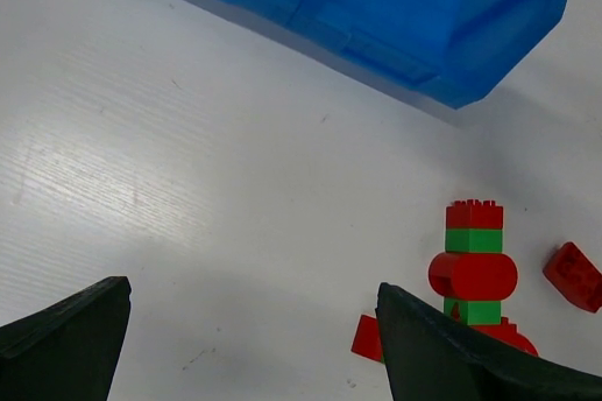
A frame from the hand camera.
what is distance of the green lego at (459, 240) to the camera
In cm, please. It's 37.0 centimetres away.
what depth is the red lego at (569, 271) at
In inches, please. The red lego at (569, 271) sits about 15.7 inches away.
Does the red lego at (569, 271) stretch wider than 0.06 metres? no
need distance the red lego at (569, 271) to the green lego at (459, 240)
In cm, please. About 11.8 centimetres.
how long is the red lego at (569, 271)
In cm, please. I'd put the red lego at (569, 271) at 6.4 centimetres.
